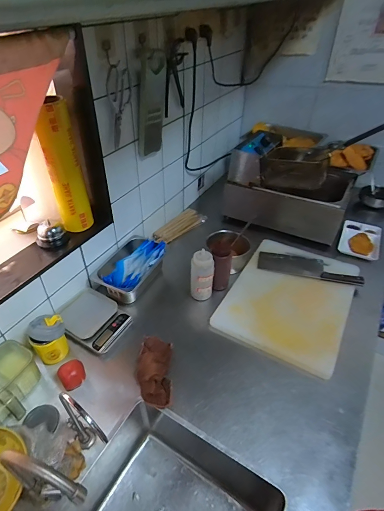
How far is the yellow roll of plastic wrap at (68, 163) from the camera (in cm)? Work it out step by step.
Edge pixels: (46, 96), (79, 232)
Physical span across the view ≈ 39.6 cm
Span in pixels = sqrt((79 - 46)^2 + (232 - 96)^2) = 140 px
Focal length ≈ 310 px
Distance from the camera = focal length * physical span / span in pixels = 310 * 39.6 / 140 = 87.7 cm
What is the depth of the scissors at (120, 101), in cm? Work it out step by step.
Edge pixels: (117, 64), (117, 148)
Physical span across the view ≈ 23.3 cm
Span in pixels = 148 - 64 = 84 px
Distance from the camera = focal length * physical span / span in pixels = 310 * 23.3 / 84 = 86.0 cm
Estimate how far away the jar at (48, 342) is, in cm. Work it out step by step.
Edge pixels: (41, 315), (52, 365)
Physical span across the view ≈ 13.5 cm
Span in pixels = sqrt((52 - 41)^2 + (365 - 315)^2) = 51 px
Distance from the camera = focal length * physical span / span in pixels = 310 * 13.5 / 51 = 82.1 cm
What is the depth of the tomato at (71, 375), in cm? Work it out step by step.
Edge pixels: (59, 379), (83, 365)
Physical span across the view ≈ 7.1 cm
Span in pixels = sqrt((83 - 59)^2 + (379 - 365)^2) = 28 px
Distance from the camera = focal length * physical span / span in pixels = 310 * 7.1 / 28 = 78.6 cm
